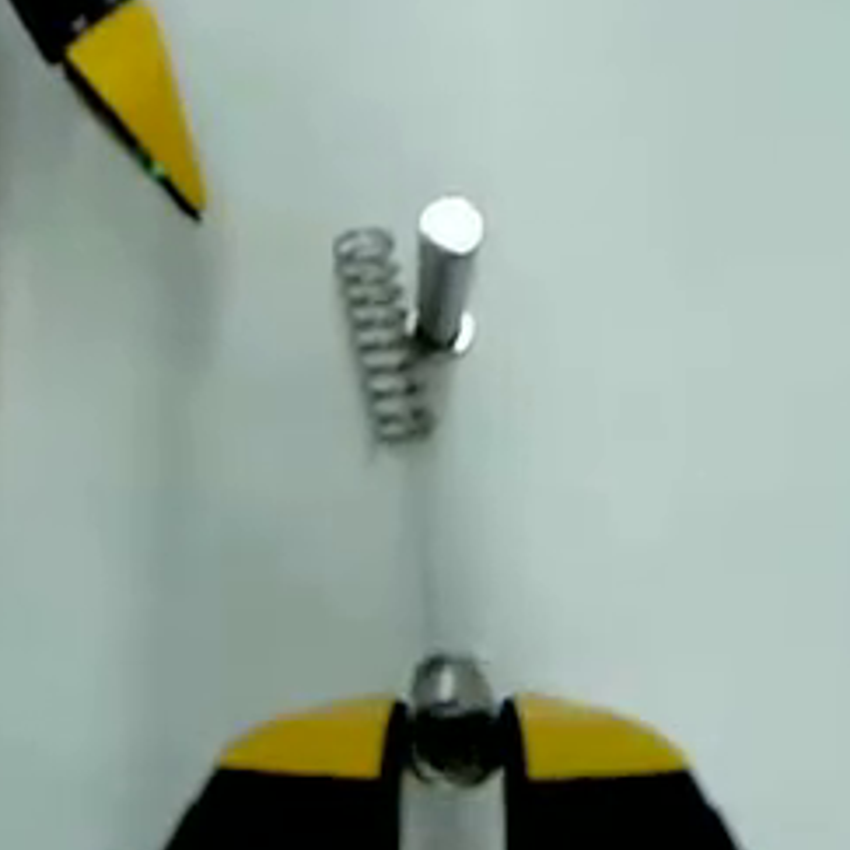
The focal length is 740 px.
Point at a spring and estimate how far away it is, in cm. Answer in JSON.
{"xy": [386, 355], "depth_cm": 18.2}
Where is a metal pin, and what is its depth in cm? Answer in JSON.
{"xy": [449, 222], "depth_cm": 13.2}
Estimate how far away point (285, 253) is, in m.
0.190
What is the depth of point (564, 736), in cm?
9.0
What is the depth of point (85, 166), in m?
0.195
